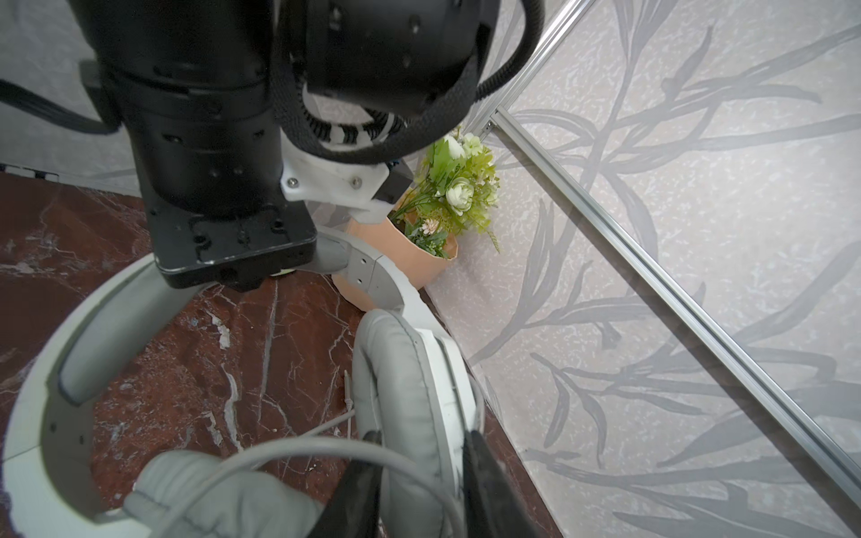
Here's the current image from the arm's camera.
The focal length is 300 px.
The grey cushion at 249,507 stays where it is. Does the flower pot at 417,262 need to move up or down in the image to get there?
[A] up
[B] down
[B]

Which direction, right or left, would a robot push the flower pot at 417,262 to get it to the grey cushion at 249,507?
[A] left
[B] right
[A]

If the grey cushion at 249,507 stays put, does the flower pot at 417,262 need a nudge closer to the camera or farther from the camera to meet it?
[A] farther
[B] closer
[B]

